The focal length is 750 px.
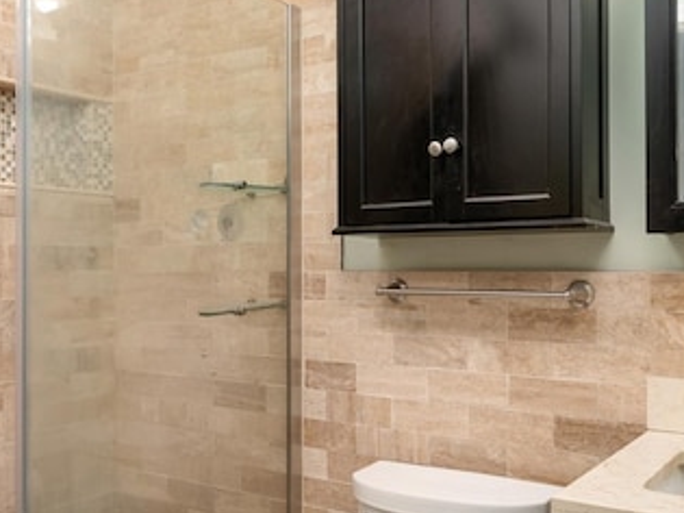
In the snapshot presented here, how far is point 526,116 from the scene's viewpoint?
1.55 m

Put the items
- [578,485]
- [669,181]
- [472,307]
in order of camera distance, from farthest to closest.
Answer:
[472,307] > [669,181] > [578,485]

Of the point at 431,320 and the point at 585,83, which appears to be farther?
the point at 431,320

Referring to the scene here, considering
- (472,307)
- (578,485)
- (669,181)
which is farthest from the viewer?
(472,307)

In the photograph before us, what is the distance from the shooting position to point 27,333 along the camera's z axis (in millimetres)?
1452

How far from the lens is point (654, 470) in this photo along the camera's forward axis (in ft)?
4.19

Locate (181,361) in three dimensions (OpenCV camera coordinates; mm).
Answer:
(-376, 250, 1807)

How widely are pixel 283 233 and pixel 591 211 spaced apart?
894 millimetres

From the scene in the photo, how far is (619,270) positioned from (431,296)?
473 millimetres

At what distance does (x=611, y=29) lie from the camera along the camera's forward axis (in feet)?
5.35

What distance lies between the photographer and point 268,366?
6.76ft

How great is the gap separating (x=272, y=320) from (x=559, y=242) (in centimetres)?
81

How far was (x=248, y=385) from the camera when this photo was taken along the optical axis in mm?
2000

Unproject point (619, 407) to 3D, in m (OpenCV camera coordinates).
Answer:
(0.61, 0.33, 1.61)

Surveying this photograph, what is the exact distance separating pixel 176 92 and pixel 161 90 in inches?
2.0

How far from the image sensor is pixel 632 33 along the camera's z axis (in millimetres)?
1607

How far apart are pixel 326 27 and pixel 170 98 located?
21.8 inches

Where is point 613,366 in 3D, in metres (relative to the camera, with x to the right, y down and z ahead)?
(0.60, 0.24, 1.62)

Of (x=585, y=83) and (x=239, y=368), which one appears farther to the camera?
(x=239, y=368)

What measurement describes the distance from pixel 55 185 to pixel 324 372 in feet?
2.93

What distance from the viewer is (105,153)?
159cm

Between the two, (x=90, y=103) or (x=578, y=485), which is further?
(x=90, y=103)

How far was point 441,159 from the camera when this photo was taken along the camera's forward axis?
165 centimetres
